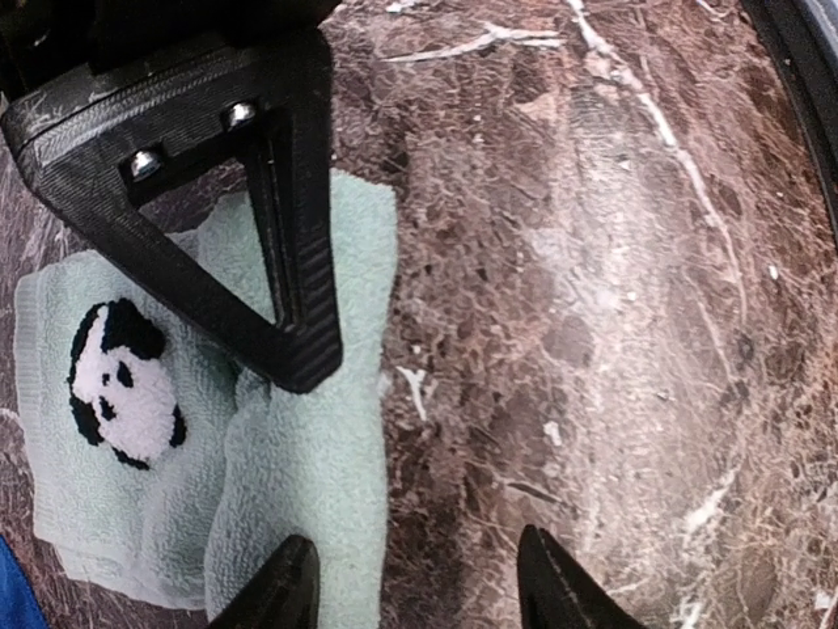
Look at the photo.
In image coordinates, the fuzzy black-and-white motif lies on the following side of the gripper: left.
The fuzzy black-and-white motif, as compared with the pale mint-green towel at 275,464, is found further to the left in the image.
